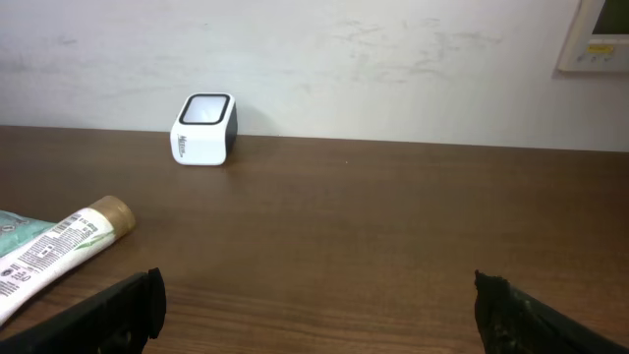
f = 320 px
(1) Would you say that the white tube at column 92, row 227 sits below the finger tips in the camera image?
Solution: no
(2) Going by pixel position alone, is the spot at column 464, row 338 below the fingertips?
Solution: yes
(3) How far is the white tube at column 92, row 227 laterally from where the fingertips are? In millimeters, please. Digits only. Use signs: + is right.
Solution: -227
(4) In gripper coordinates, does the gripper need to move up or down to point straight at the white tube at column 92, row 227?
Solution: down
